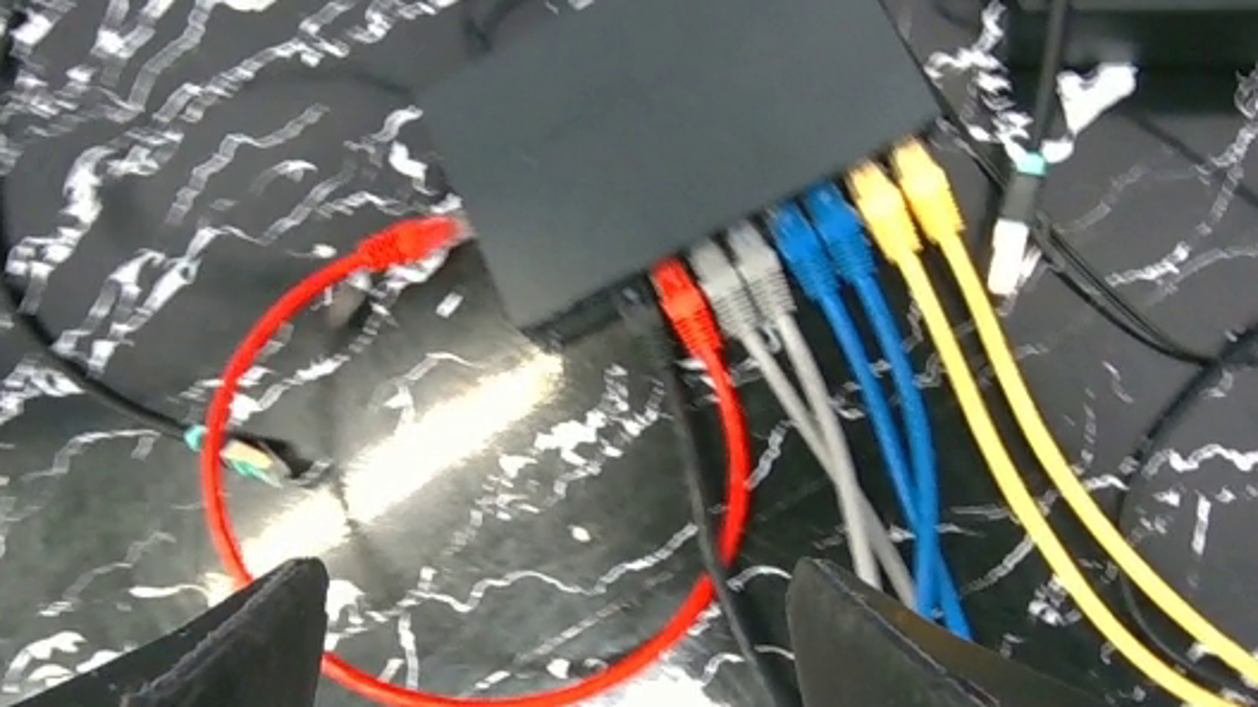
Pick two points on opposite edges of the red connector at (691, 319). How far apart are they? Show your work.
True size ≈ 3.6 cm
Edge pixels: (663, 262), (709, 353)
Size in pixels = √((709 - 663)² + (353 - 262)²) = 102 px
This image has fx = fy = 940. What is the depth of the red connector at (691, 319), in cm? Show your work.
Depth = focal length · true size / size in pixels = 940 · 3.6 / 102 = 33.2 cm
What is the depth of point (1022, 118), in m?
0.322
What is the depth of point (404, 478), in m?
0.360
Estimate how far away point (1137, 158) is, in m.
0.312
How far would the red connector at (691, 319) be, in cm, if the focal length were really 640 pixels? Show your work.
Depth = focal length · true size / size in pixels = 640 · 3.6 / 102 = 22.6 cm
